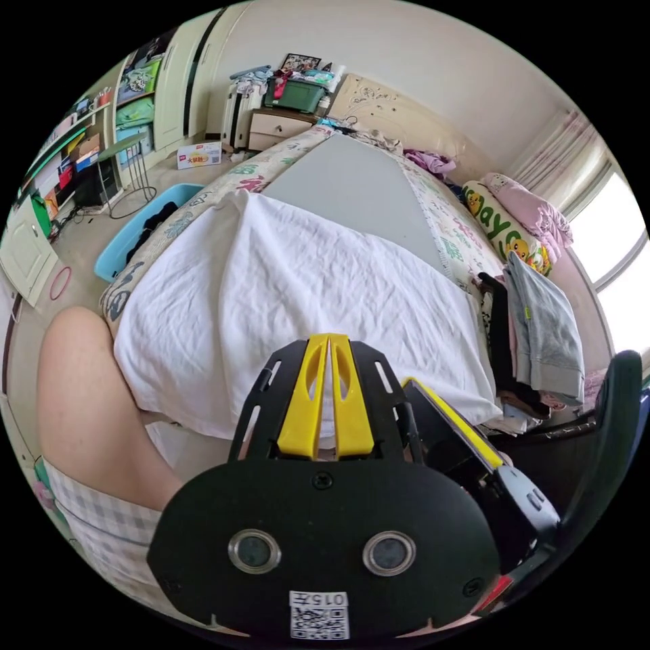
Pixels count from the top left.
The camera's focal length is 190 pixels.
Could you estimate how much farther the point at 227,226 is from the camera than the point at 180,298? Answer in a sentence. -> Taking the point at 180,298 as the reference, the point at 227,226 is farther away by 79 mm.
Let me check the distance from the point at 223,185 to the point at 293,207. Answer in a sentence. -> Measured in 3D, the distance from the point at 223,185 to the point at 293,207 is 257 mm.
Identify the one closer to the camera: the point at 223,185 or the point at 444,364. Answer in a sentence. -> Of the two, the point at 223,185 and the point at 444,364, the one nearest the camera is the point at 444,364.
